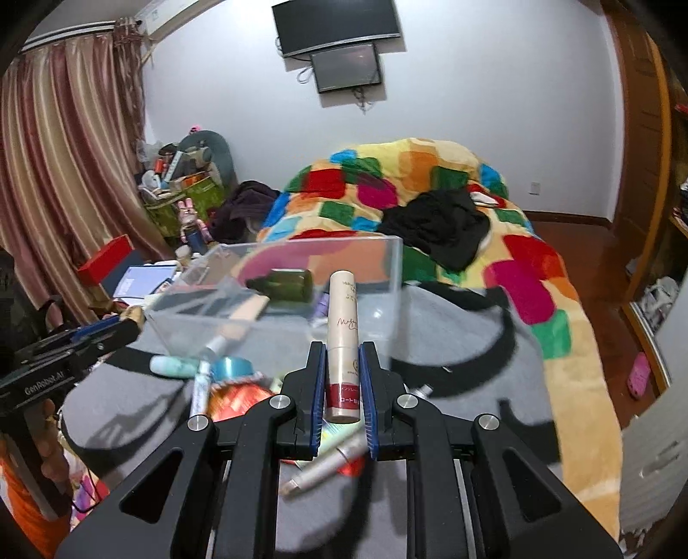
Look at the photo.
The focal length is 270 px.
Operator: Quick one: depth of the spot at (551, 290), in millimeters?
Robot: 414 mm.
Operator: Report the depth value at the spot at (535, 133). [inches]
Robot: Around 47.1 in.
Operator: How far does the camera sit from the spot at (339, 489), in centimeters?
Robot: The depth is 14.3 cm.
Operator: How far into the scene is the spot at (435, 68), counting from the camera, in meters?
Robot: Its depth is about 1.120 m.
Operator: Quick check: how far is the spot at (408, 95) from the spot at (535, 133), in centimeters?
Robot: ~91.0 cm
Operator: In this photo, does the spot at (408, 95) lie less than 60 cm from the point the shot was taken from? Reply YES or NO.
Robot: NO.
